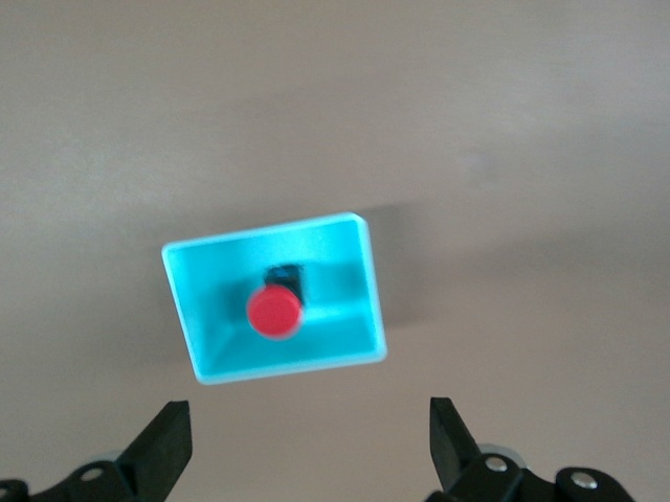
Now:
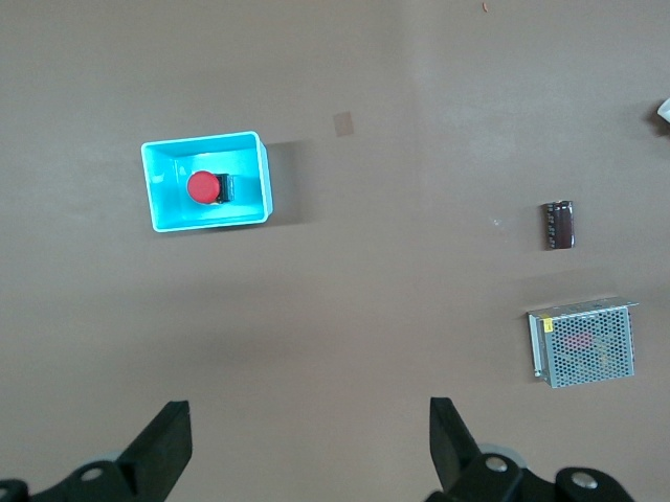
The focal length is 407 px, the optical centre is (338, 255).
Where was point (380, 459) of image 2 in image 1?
out of view
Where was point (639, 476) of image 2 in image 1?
out of view
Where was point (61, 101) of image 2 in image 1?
[20, 167]
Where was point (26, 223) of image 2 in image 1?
out of view
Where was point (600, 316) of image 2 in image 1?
out of view
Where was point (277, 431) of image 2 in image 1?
out of view
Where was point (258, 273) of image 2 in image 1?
[348, 396]
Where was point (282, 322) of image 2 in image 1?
[386, 458]
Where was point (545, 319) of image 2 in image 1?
out of view
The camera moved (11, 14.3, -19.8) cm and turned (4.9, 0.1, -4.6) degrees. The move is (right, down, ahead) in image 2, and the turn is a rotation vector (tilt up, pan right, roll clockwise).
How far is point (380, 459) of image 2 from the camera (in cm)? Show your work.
Same point in image 1: out of view, so can't triangulate
Estimated depth ≈ 60.4 cm
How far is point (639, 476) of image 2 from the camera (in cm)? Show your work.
Same point in image 1: out of view, so can't triangulate
Estimated depth ≈ 59.1 cm
